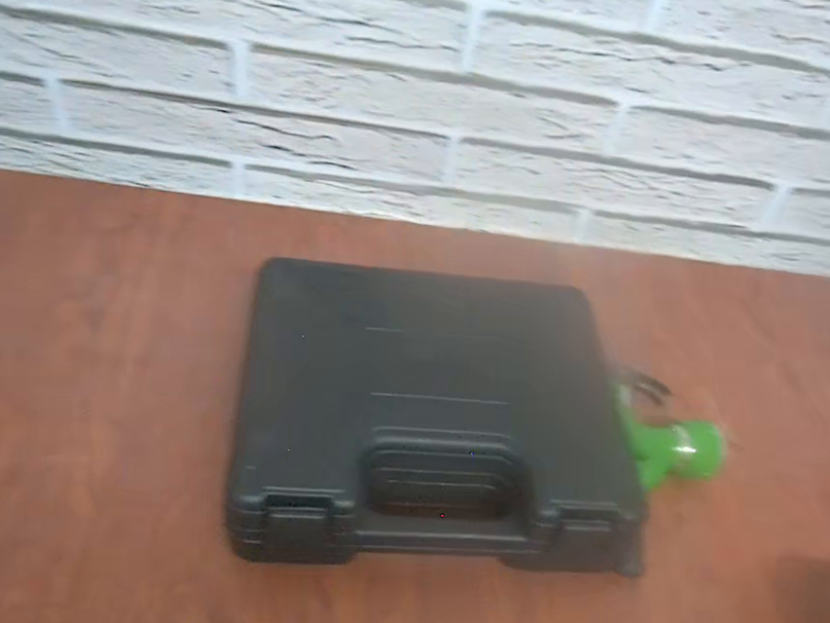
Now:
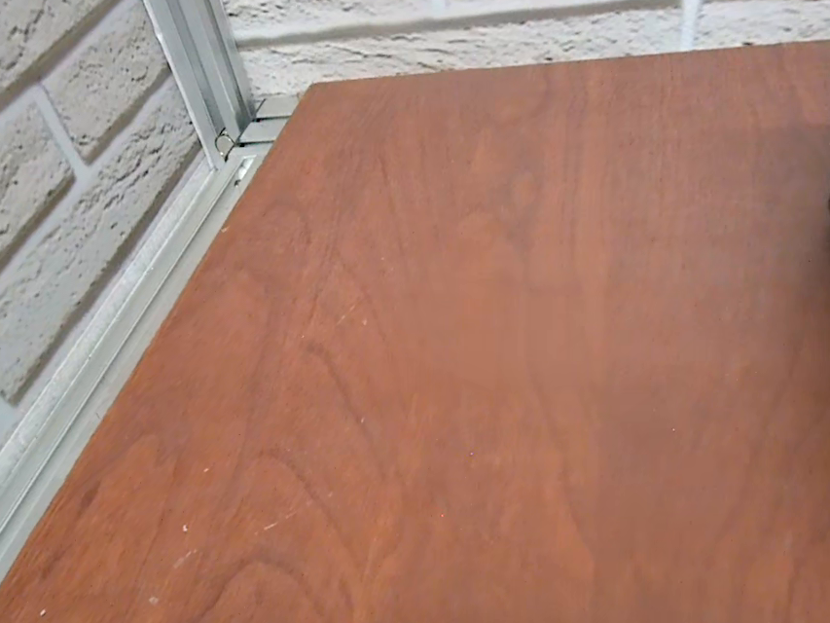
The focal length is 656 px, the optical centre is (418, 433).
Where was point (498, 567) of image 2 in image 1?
[44, 514]
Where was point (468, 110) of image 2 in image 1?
[81, 215]
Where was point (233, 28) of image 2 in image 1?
out of view
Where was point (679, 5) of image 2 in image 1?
[230, 166]
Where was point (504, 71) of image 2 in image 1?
[113, 186]
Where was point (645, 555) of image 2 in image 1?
[120, 506]
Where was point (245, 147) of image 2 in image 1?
out of view
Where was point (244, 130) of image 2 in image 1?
out of view
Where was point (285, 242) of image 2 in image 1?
out of view
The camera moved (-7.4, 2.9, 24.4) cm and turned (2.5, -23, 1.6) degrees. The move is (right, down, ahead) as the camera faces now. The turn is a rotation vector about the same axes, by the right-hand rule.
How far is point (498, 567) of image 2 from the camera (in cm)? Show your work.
In image 1: (44, 514)
Lens distortion: small, but non-square pixels can throw off triangulation
Depth by eye ≈ 19.2 cm
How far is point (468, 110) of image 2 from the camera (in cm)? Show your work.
In image 1: (81, 215)
Lens distortion: small, but non-square pixels can throw off triangulation
Depth by eye ≈ 35.9 cm
